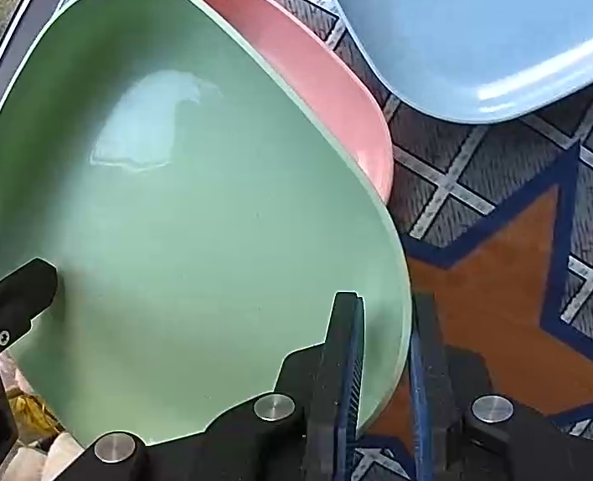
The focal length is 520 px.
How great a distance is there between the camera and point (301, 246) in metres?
0.14

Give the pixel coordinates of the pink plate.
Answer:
(296,71)

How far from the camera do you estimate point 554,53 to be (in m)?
0.18

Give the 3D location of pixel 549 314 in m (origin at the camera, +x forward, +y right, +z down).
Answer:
(0.200, 0.106, 0.034)

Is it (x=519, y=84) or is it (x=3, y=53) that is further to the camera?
(x=3, y=53)

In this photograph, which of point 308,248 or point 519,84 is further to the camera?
point 519,84

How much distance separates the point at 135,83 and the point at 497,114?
0.13 m

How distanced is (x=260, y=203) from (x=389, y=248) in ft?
0.14

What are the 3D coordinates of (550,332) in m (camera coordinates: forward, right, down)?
(0.201, 0.107, 0.042)

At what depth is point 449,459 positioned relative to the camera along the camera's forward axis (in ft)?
0.24

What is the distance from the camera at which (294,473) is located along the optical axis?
73 mm

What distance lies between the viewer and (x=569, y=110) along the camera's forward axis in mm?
186

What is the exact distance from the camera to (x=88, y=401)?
16.8 centimetres

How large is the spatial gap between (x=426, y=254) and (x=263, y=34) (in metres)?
0.12

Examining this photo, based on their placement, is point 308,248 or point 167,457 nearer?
point 167,457

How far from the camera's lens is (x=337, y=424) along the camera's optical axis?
8.2 cm

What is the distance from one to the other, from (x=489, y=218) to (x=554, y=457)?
0.15 metres

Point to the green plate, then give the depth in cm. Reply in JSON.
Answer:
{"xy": [177, 222], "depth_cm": 15.6}

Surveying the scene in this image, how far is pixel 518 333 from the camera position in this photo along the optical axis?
20.5 cm
